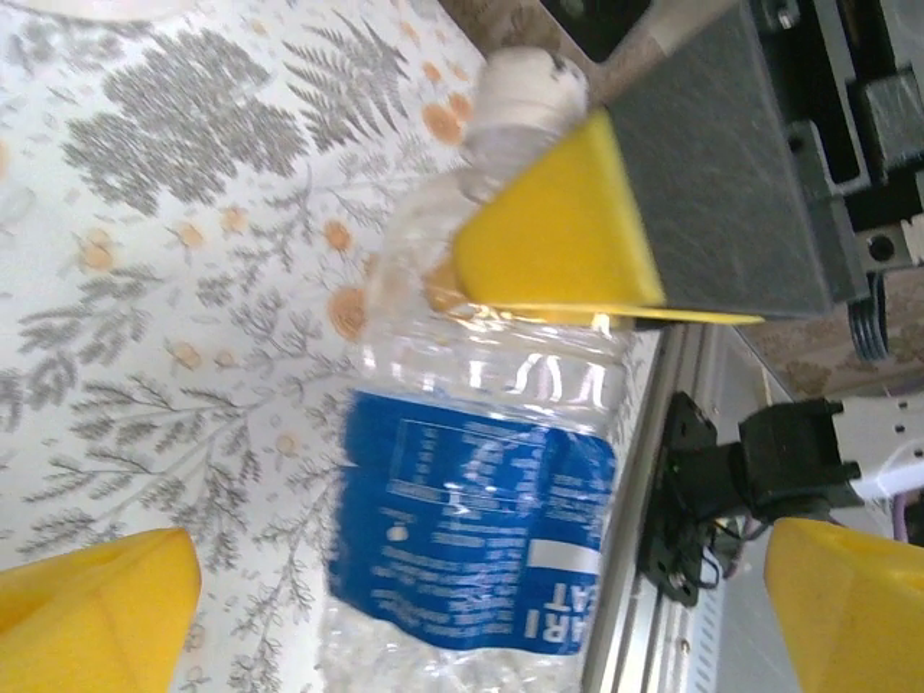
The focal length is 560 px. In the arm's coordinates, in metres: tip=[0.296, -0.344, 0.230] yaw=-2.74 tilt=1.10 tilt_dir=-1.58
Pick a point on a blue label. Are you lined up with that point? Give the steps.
Blue label: pixel (469, 506)
Spot straight below the gripper: (395, 570)
Gap right in the image ≈ 0.008 m
Gap up in the image ≈ 0.011 m
Image right, in the arm's axes = (cos(yaw), sin(yaw)) = (cos(-2.74), sin(-2.74)) = (-0.920, -0.391)
Image up, in the arm's axes = (-sin(yaw), cos(yaw)) = (0.391, -0.920)
Move = gap right · image right + gap up · image up = 0.008 · (-0.920, -0.391) + 0.011 · (0.391, -0.920) = (-0.003, -0.013) m
Target = tip + move = (0.296, -0.344) + (-0.003, -0.013) = (0.293, -0.357) m
Distance to move = √((-0.003)² + (-0.013)²) = 0.013 m
Lined up (within 0.02 m)? 0.013 < 0.02, so yes
